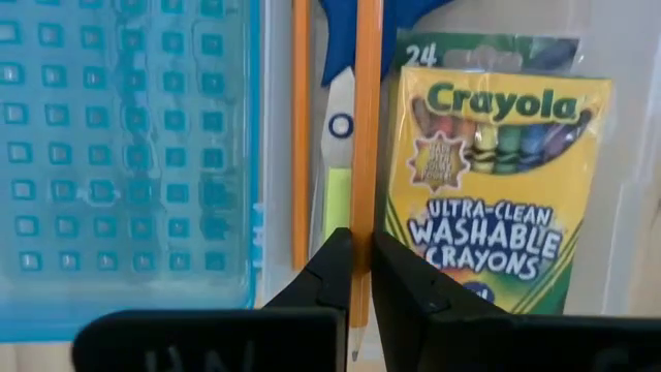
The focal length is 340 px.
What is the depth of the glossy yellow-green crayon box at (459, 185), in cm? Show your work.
Actual size ≈ 7.0 cm
Edges: (390, 178), (587, 199)
Size in the image = √((587 − 390)² + (199 − 178)²) = 198 px
Depth = focal length × actual size / size in the image = 340 × 7.0 / 198 = 12.0 cm
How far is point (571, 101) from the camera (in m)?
0.113
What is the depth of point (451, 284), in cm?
6.9
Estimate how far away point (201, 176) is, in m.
0.156
